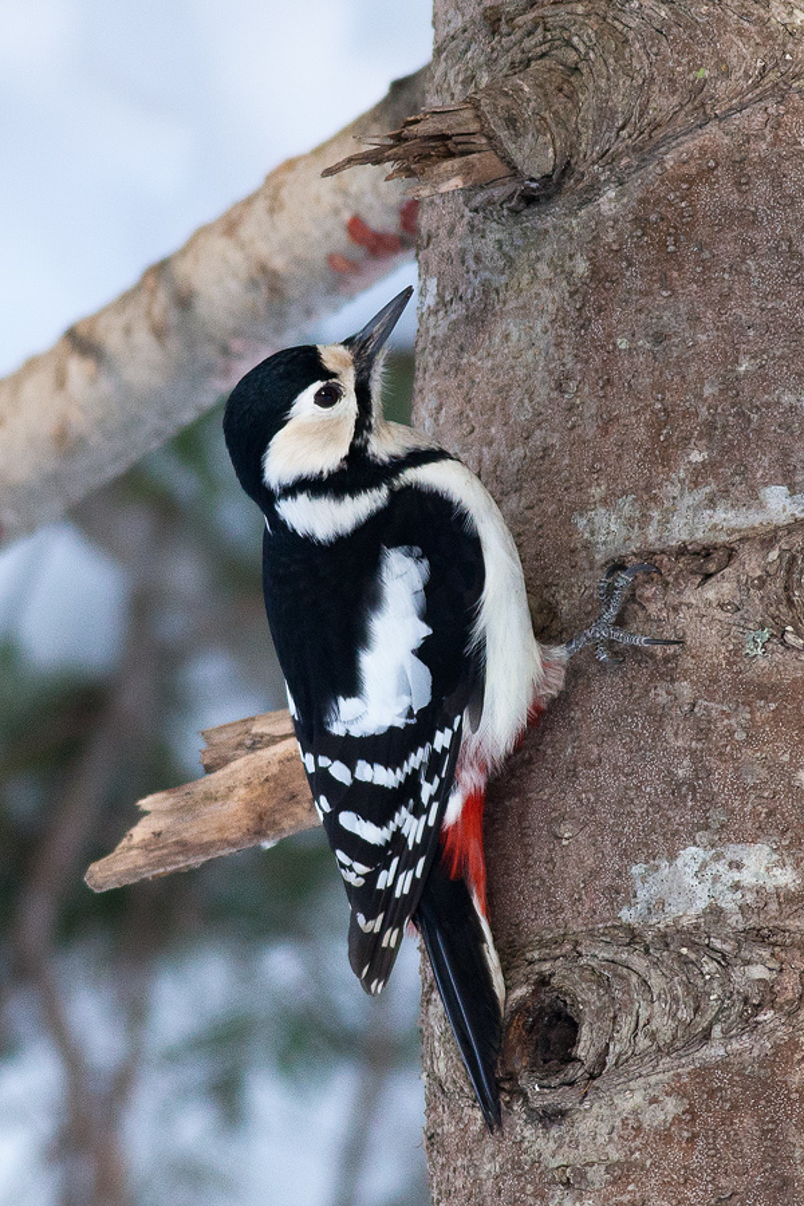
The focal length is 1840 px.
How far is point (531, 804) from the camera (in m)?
0.430
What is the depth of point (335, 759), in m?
0.466
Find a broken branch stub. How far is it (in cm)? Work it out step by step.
Location: (217, 806)
Endpoints: (94, 889), (298, 749)
Size in pixels = √((298 - 94)² + (889 - 749)²) = 247 px
True size ≈ 6.7 cm
Distance = focal length · true size / size in pixels = 1840 · 6.7 / 247 = 49.9 cm
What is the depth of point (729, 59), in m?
0.434
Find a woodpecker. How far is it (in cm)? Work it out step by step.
Location: (398, 657)
Endpoints: (331, 349), (492, 1126)
Size in pixels = √((492 - 331)² + (1126 - 349)²) = 794 px
True size ≈ 20.1 cm
Distance = focal length · true size / size in pixels = 1840 · 20.1 / 794 = 46.6 cm
